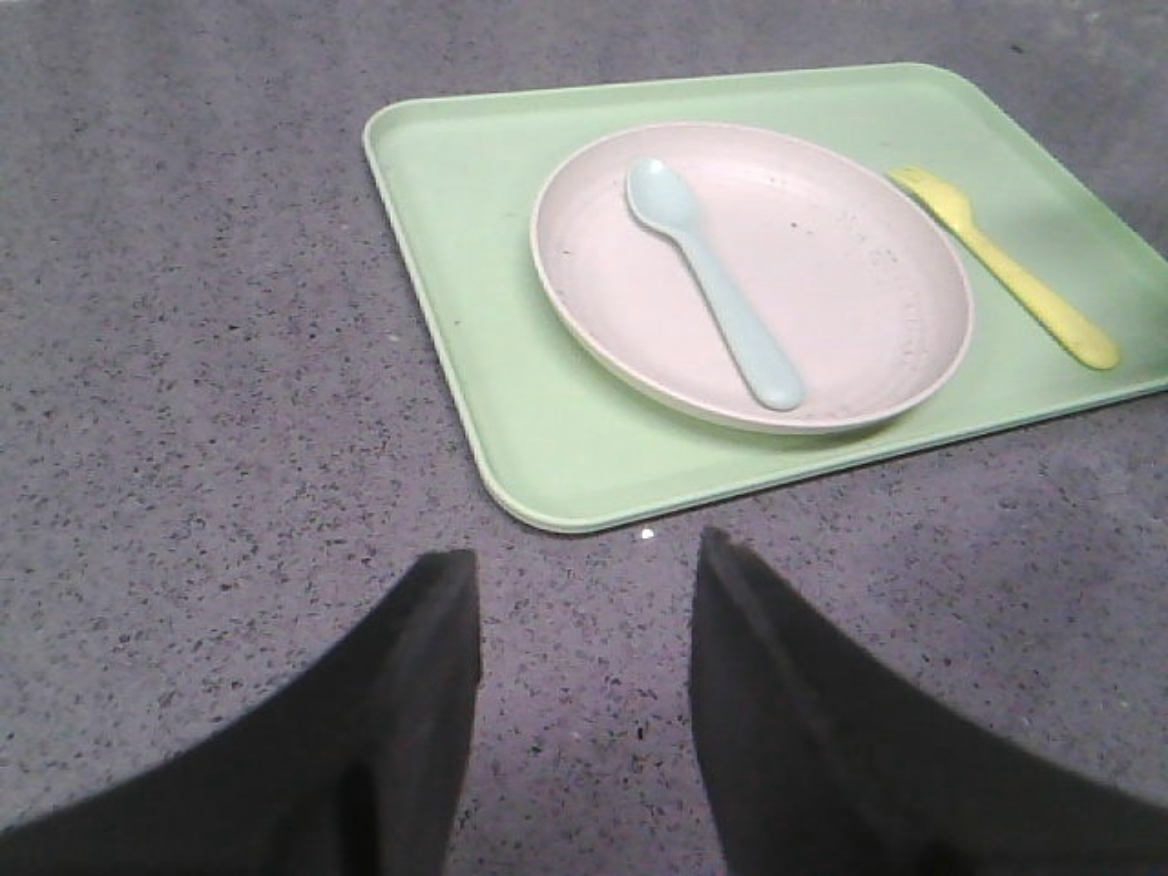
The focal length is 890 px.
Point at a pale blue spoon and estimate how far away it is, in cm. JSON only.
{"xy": [663, 201], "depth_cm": 43.4}
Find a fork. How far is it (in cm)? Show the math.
Location: (946, 201)
Edges: (907, 166), (1112, 366)
Size in the image = √((1112 - 907)² + (366 - 166)²) = 286 px
True size ≈ 15.5 cm
Distance from the camera = focal length · true size / size in the image = 890 · 15.5 / 286 = 48.2 cm
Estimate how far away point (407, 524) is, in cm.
31.8
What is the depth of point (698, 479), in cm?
34.4
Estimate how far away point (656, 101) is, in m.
0.51
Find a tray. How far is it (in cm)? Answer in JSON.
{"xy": [577, 455], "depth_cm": 34.4}
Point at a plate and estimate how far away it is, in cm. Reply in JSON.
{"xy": [845, 269], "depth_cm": 43.2}
